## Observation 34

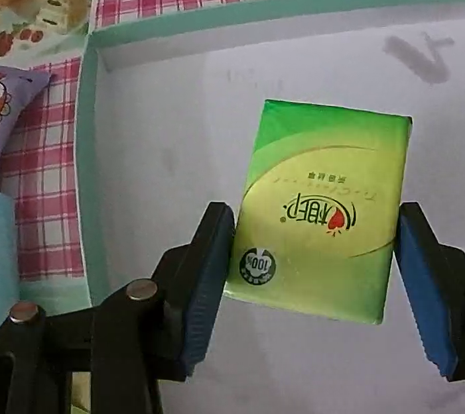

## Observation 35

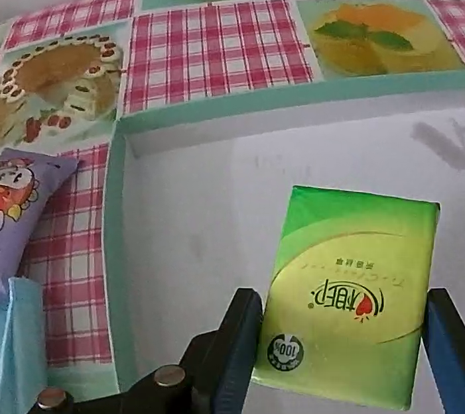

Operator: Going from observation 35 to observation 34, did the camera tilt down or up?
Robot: Down
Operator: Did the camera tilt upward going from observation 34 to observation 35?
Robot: Yes
